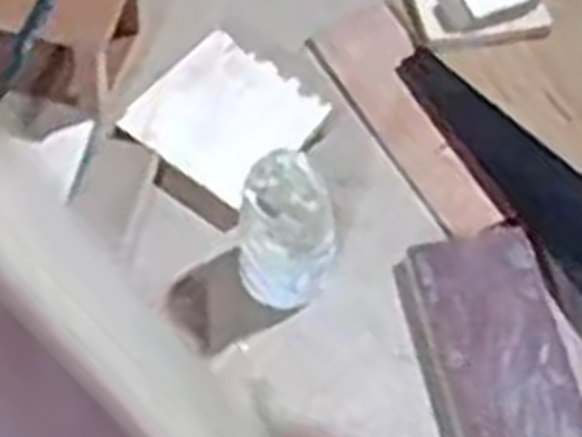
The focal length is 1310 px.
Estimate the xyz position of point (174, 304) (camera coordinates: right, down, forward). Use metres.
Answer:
(-0.077, 0.057, 0.890)

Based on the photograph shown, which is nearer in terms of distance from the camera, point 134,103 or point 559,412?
point 559,412

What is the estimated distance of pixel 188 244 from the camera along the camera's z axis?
3.048 feet

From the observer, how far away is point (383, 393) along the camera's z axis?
0.88 metres

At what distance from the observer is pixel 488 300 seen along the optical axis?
34.69 inches

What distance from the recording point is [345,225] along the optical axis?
3.034 feet

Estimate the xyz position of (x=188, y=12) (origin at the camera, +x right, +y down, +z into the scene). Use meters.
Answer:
(-0.083, -0.167, 1.071)

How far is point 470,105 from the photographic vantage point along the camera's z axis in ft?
3.25

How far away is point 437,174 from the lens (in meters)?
0.96

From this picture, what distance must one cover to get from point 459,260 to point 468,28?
0.21 m

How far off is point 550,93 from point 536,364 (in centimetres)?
23.7

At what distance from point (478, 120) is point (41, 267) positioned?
2.640 ft

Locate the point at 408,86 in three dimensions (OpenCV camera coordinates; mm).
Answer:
(90, -102, 1002)

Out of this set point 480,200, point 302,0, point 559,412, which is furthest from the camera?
point 302,0

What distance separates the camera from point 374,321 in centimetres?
89.7

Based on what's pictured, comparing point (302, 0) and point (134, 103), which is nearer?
point (134, 103)

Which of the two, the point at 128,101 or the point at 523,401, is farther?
the point at 128,101

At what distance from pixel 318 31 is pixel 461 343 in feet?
1.01

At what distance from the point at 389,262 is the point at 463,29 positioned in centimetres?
21.0

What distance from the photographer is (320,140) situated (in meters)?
0.97

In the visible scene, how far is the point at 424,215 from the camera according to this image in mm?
948

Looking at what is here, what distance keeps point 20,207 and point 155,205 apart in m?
0.73

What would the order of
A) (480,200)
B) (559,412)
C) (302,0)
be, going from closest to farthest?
1. (559,412)
2. (480,200)
3. (302,0)
